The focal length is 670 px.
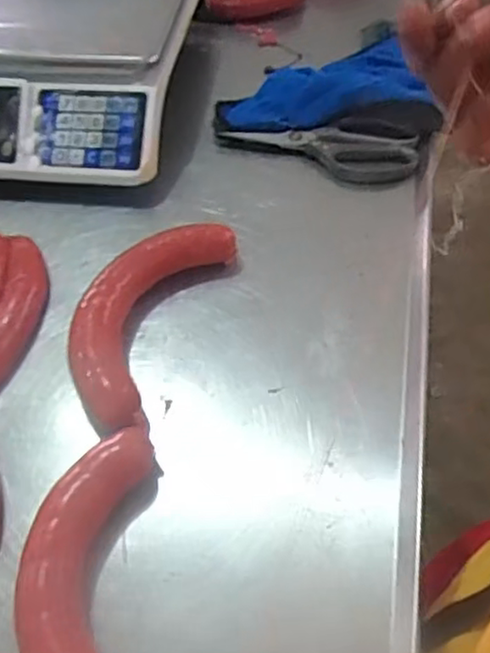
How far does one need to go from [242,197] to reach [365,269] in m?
0.15

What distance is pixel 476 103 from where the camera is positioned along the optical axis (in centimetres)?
37.6

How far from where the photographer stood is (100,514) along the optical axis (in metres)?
0.45

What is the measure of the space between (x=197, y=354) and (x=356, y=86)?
1.130 ft

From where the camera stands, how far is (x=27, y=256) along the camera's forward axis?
63.0 centimetres

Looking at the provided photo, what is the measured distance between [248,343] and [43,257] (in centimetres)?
22.3

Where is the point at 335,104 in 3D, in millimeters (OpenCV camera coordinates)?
(94, -230, 713)

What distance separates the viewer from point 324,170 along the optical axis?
70.1 centimetres

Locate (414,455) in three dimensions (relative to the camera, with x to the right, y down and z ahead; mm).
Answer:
(124, 95, 495)

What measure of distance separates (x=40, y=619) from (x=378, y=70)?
2.012 ft

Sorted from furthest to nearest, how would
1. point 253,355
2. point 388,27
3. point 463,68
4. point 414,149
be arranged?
point 388,27, point 414,149, point 253,355, point 463,68

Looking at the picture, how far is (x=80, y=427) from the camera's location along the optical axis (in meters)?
0.54

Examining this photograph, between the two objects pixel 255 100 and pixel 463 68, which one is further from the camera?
pixel 255 100

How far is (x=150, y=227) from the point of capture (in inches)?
26.07

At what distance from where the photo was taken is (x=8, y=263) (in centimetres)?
60.8

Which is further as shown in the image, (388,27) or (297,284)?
(388,27)

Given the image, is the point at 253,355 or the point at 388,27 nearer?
the point at 253,355

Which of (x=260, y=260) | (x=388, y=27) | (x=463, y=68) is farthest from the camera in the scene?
(x=388, y=27)

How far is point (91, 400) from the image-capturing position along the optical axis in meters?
0.52

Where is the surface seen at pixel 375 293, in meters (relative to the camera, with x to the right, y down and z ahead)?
(0.114, -0.028, 0.597)

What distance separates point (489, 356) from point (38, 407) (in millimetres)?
1221

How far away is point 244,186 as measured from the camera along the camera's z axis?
0.70 meters
